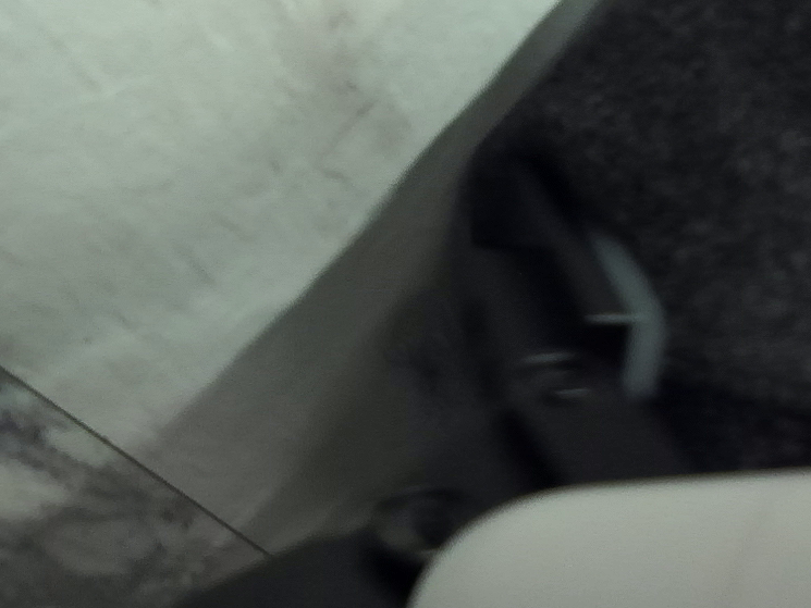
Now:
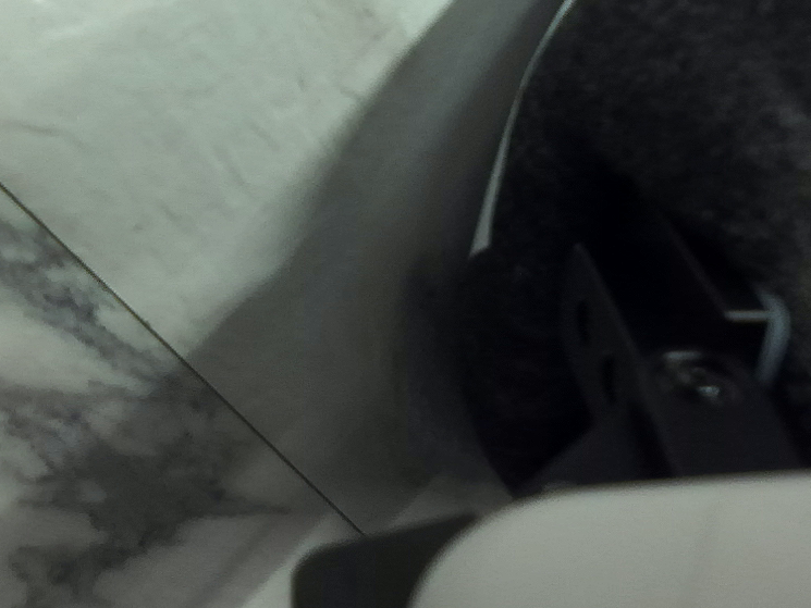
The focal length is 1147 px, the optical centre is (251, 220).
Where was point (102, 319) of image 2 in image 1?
[52, 439]
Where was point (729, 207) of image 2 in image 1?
moved
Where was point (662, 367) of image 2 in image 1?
on the gripper
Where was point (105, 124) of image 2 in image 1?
[39, 234]
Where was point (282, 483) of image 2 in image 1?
hidden
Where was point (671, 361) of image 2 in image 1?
on the gripper
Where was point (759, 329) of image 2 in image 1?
on the gripper
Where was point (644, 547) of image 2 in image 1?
on the gripper
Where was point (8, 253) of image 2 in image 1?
out of view
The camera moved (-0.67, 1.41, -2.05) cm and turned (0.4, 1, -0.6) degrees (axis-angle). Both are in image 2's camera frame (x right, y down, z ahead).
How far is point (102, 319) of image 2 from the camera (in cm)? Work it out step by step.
In image 1: (52, 439)
Lens distortion: small
Corrected for the turn = (52, 439) rotated by (-0.4, -1, 0.6) degrees = (29, 446)
Shift in y = 446 − 319 = 127 px
Pixels from centre = 446 − 220 = 226 px
Depth = (focal length × move down − pixels from centre × move ahead) / shift = (1147 × 1.41 − 226 × (-2.05)) / 127 = (1617.27 − (-463.3)) / 127 = 2080.57 / 127 = 16.4 cm
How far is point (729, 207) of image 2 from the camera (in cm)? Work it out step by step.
In image 1: it moved, so can't triangulate
Depth ≈ 14.1 cm
